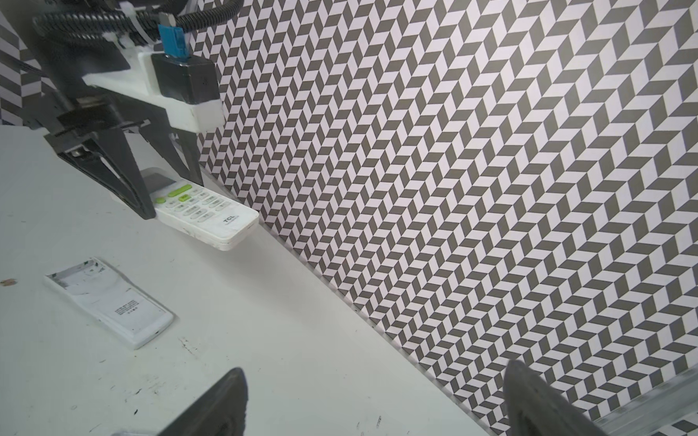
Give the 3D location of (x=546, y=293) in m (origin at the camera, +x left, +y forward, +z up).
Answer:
(-0.341, 0.426, -0.123)

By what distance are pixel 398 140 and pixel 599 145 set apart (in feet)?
0.983

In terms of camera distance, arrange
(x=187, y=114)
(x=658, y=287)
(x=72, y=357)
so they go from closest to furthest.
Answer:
1. (x=187, y=114)
2. (x=72, y=357)
3. (x=658, y=287)

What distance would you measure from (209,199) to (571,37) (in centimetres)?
51.0

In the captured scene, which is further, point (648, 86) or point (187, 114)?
point (648, 86)

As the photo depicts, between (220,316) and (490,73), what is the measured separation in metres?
0.562

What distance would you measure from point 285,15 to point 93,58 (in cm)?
44.3

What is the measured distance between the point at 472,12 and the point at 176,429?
0.538m

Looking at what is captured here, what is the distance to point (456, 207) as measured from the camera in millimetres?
470

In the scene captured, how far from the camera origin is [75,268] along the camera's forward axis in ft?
1.256

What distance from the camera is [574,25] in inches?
13.98

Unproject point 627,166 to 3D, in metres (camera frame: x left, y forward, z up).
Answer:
(-0.397, 0.352, 0.070)

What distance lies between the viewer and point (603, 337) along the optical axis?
1.302 feet

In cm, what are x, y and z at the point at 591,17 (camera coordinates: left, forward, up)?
(-32.5, 34.5, 25.3)

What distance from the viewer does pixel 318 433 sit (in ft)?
1.177

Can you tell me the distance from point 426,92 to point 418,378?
509 mm

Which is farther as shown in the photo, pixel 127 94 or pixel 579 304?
pixel 579 304

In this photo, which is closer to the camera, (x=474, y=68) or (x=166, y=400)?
(x=166, y=400)

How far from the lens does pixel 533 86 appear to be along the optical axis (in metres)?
0.388

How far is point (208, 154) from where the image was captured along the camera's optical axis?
0.725 metres

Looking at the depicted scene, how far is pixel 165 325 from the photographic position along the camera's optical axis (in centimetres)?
37.6

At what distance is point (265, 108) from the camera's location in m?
0.623

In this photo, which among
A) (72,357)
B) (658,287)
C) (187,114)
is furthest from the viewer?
(658,287)
